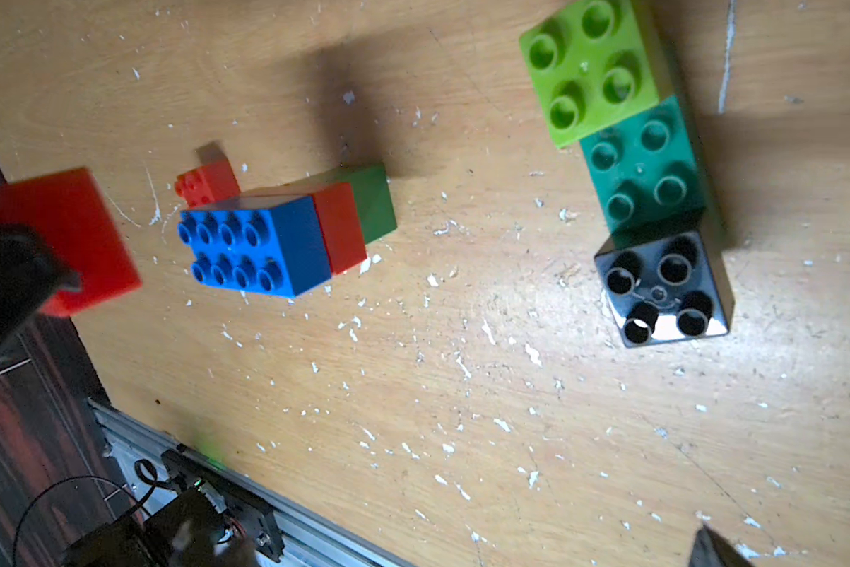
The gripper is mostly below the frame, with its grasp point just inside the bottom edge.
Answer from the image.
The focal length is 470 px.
To land the fingertips on the lime brick at 593,50, translate the gripper 33 mm to the right, 84 mm up and 76 mm forward.
